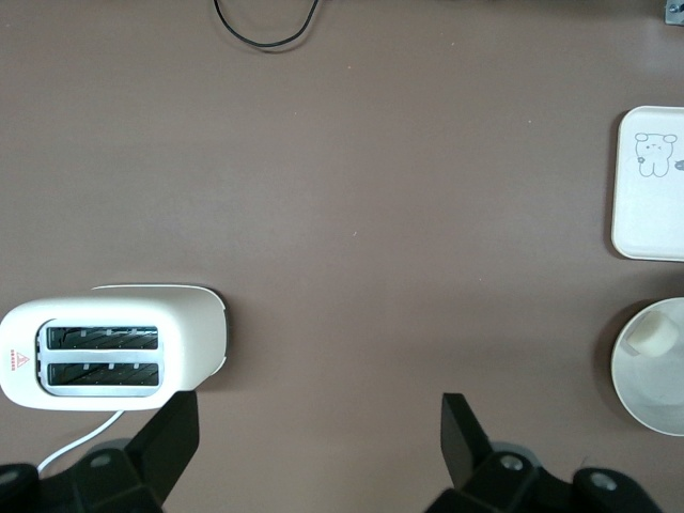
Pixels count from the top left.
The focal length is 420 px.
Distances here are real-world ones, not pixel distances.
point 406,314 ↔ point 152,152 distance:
44.8 centimetres
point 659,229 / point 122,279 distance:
79.6 centimetres
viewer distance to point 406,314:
61.0 centimetres
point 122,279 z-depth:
61.6 centimetres
